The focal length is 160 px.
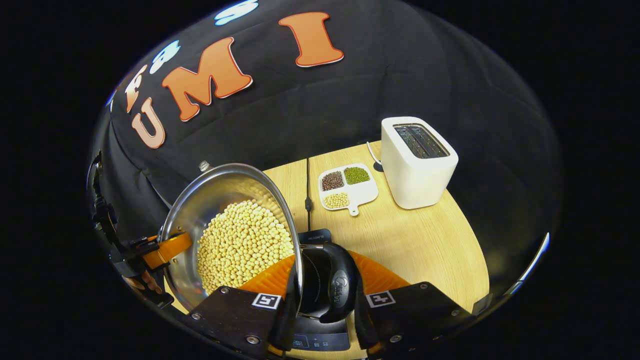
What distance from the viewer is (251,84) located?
0.39 m

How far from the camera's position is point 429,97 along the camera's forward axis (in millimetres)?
435

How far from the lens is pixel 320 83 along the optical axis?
0.43 m

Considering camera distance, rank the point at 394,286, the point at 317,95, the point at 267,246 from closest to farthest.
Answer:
the point at 394,286 → the point at 267,246 → the point at 317,95

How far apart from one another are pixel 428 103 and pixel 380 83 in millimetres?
237

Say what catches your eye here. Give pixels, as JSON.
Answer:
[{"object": "black induction cooktop", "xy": [320, 340]}]

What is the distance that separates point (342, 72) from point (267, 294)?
1.918 feet

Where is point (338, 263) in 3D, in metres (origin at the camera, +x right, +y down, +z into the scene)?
(0.013, 0.066, 0.103)

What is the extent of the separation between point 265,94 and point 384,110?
440 millimetres

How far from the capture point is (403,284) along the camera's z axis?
0.07 metres

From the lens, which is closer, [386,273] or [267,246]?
[386,273]

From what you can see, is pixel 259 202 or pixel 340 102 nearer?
pixel 259 202

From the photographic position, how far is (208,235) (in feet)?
0.62

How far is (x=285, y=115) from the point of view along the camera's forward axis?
1.713 ft

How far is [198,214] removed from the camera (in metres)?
0.20

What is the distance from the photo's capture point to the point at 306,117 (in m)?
0.54

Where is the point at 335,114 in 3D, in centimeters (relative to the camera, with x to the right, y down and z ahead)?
(5.4, -28.8, 53.2)

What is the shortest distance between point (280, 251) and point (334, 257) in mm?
77
